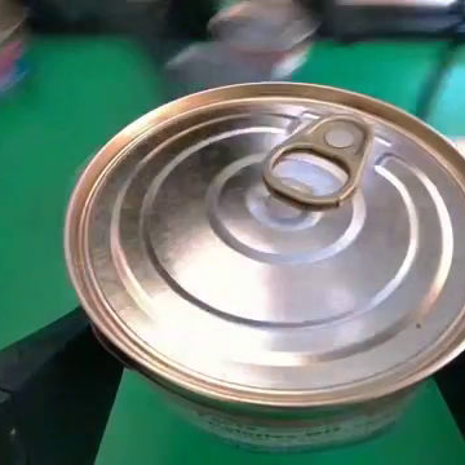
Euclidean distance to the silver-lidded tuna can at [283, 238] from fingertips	3.2cm
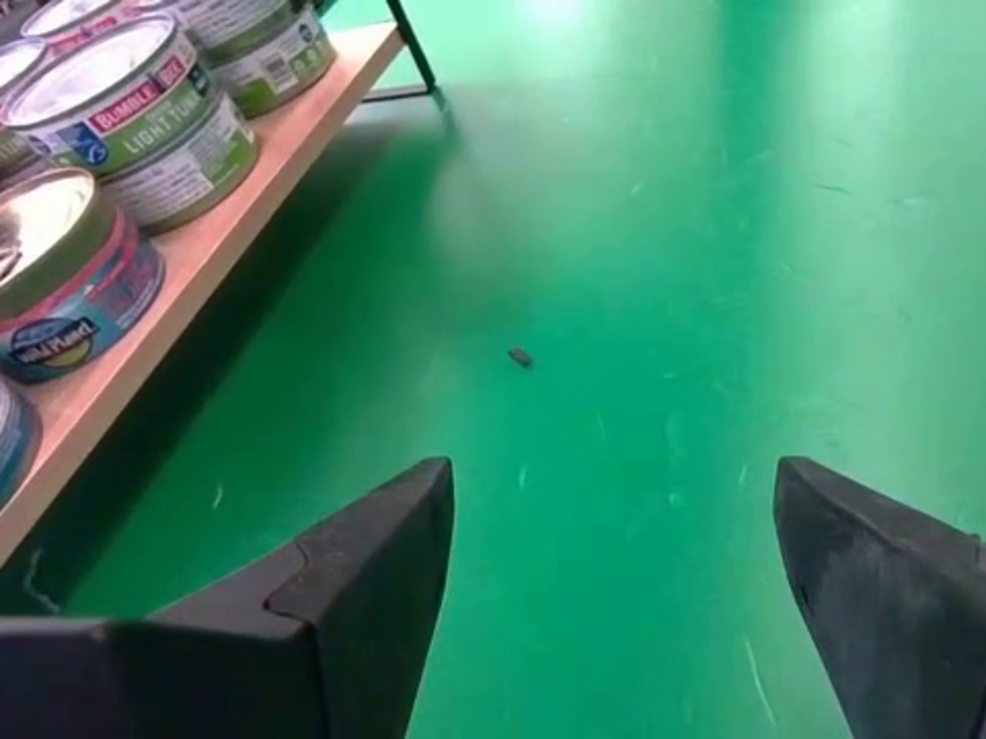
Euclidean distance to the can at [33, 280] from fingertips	24.6cm
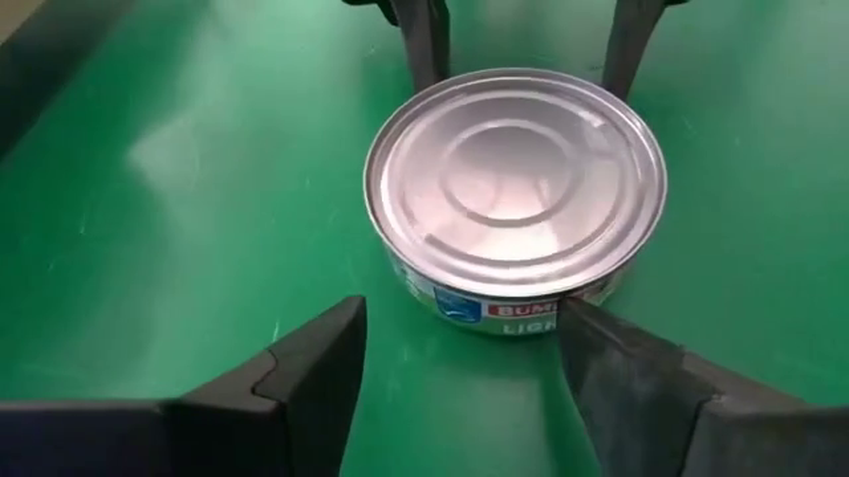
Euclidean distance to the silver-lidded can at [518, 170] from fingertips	4.5cm
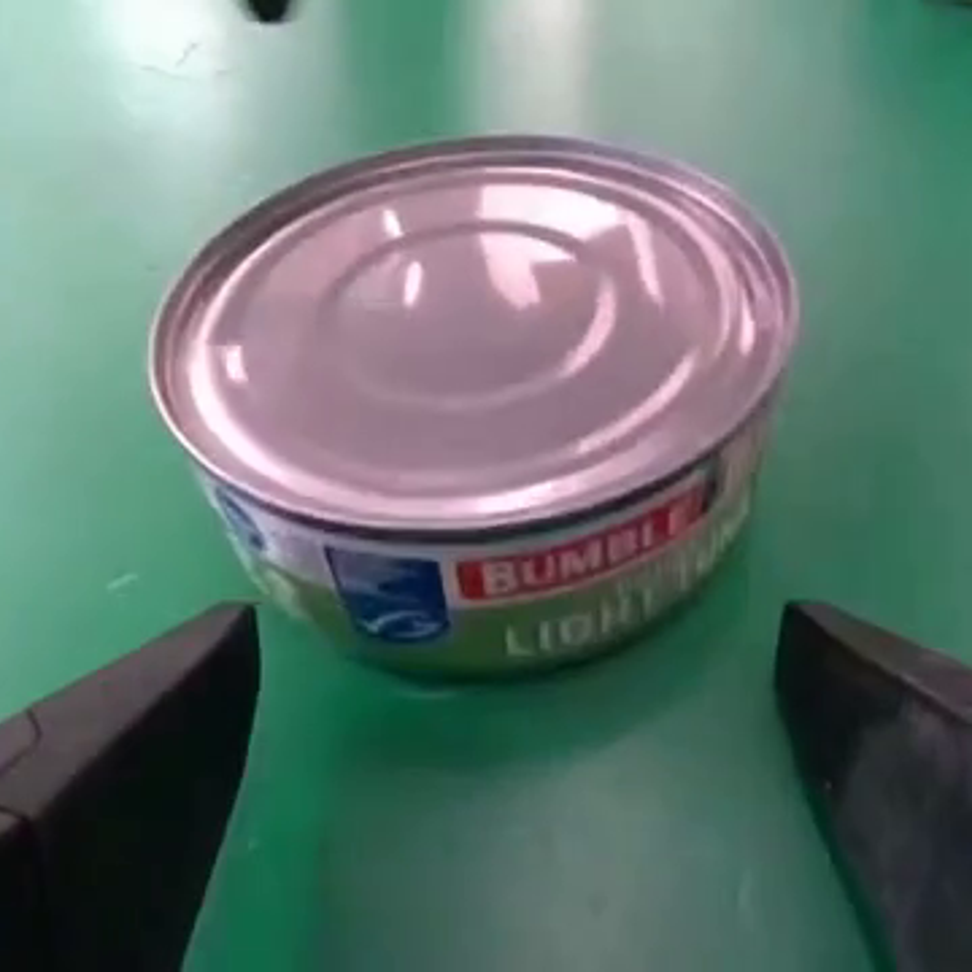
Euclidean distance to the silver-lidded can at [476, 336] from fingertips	3.9cm
